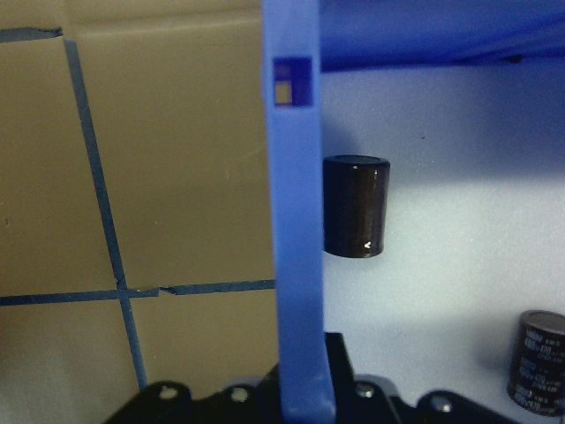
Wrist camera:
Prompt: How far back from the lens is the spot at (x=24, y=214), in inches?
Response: 14.9

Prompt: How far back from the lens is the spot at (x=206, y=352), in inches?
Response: 16.3

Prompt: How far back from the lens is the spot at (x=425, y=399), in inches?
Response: 4.3

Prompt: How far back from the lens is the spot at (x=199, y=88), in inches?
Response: 13.6

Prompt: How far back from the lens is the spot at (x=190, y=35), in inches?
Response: 13.1

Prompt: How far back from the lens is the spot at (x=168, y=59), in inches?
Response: 13.4

